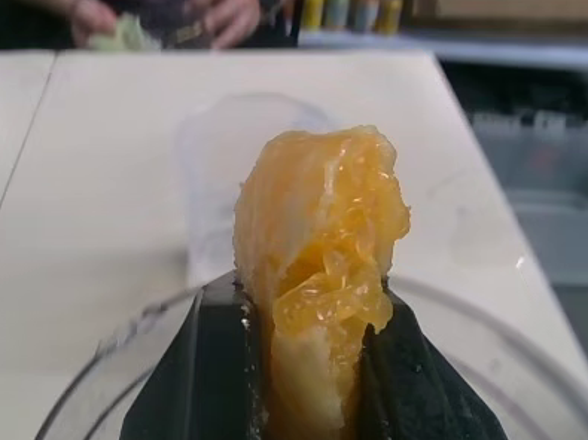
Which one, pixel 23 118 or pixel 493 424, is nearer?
pixel 493 424

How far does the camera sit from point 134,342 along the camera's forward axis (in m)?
0.140

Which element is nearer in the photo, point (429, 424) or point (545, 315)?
point (429, 424)

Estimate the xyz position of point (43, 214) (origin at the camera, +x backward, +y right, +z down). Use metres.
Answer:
(-0.403, -0.178, -0.004)

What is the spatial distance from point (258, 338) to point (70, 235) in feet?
1.159

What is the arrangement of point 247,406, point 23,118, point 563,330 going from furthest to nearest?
point 23,118
point 563,330
point 247,406

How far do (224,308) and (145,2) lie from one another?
0.898 meters

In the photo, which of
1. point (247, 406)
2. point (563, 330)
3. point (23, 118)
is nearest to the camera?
point (247, 406)

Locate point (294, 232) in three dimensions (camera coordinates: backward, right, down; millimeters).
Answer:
(-72, 0, 2)

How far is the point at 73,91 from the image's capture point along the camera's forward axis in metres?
0.522

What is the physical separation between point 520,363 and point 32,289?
0.300m

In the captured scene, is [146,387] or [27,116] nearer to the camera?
[146,387]

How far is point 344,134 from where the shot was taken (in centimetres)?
7.8

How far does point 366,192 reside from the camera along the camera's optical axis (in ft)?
0.244

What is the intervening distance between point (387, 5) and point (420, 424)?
63.13 inches

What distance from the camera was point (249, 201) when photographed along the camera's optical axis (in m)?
0.083

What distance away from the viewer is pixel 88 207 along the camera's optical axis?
414 millimetres

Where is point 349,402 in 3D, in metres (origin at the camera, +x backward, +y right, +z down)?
(-0.069, 0.006, 0.021)

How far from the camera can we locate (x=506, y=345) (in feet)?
0.490

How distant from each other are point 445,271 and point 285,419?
0.345m

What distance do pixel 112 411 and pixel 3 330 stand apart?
9.11 inches

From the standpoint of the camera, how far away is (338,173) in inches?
2.87

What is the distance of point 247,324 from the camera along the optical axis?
0.232 ft
